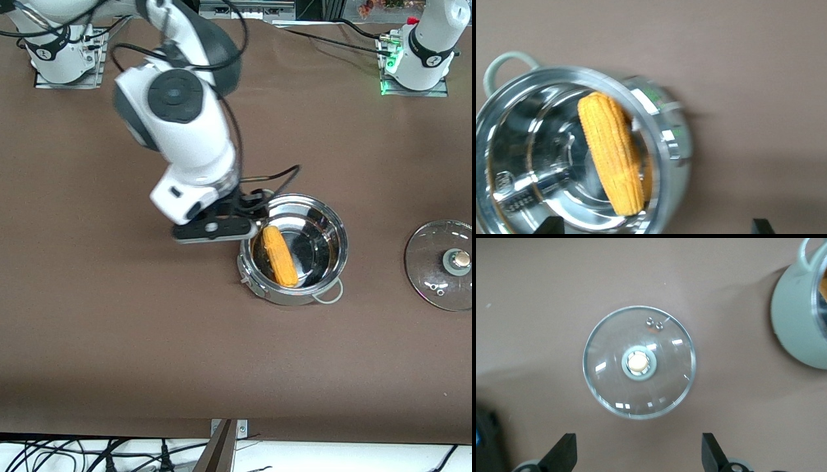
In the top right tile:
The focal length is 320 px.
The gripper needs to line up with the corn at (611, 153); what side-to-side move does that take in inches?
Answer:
left: 2.6
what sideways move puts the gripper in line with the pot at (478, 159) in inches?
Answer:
left: 8.1
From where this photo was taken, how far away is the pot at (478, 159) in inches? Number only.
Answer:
13.3
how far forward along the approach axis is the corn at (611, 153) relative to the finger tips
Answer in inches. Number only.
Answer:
7.9
